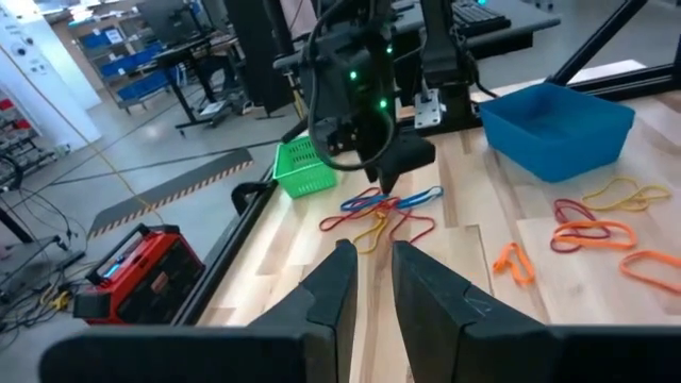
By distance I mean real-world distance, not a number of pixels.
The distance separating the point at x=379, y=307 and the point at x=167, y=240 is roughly 153.4 centimetres.
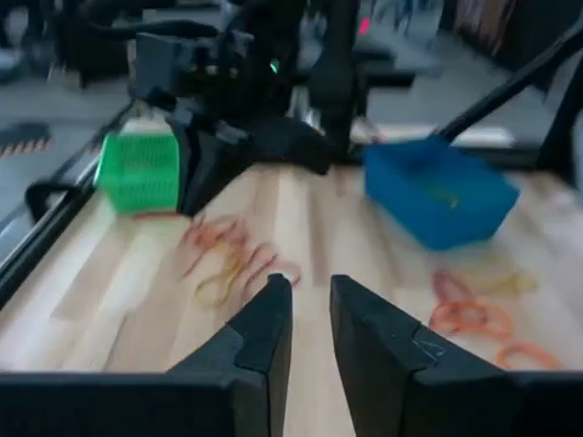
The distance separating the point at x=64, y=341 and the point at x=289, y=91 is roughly 30.3 centimetres.
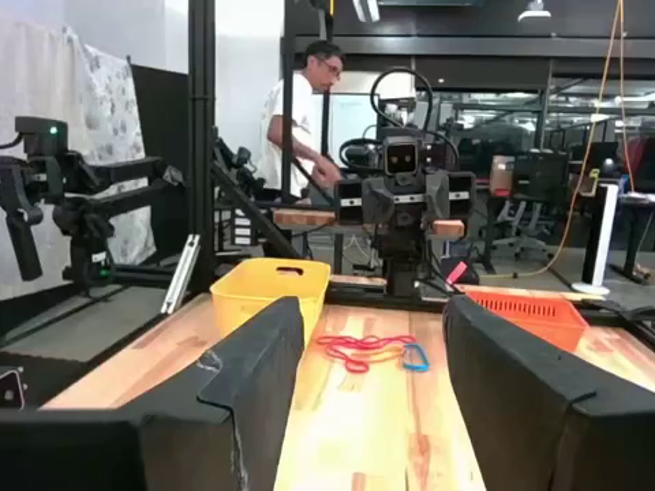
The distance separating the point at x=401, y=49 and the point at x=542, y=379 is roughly 417.6 centimetres.
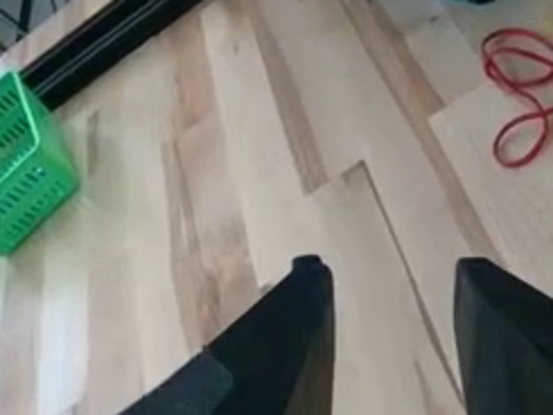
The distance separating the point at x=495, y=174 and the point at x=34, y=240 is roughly 38.2 centimetres.
